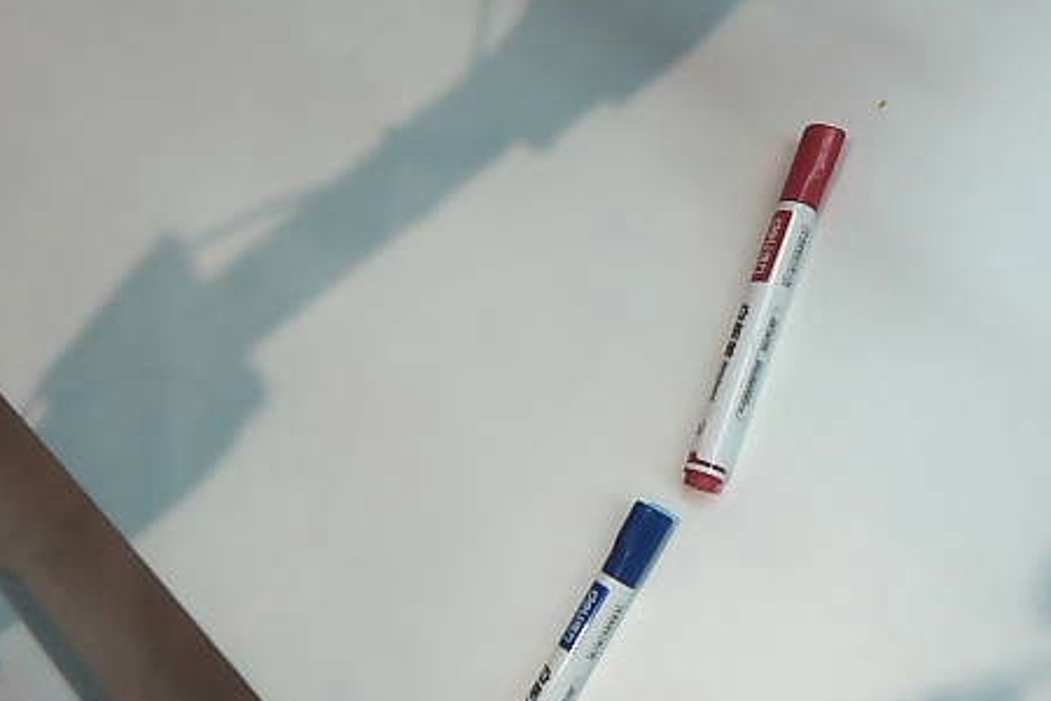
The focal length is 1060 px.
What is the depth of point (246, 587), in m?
0.474
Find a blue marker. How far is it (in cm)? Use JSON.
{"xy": [645, 529], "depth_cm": 40.2}
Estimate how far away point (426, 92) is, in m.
0.482
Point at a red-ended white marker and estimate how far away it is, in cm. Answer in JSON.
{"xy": [781, 255], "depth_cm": 40.0}
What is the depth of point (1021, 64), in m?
0.393
